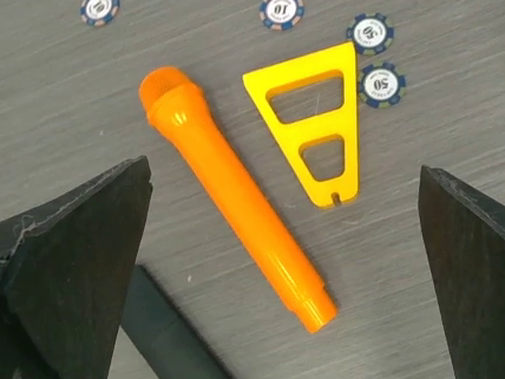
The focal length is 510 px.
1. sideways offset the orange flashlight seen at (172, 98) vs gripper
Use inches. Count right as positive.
-3.5
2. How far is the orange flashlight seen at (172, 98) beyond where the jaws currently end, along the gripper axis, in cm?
18.2
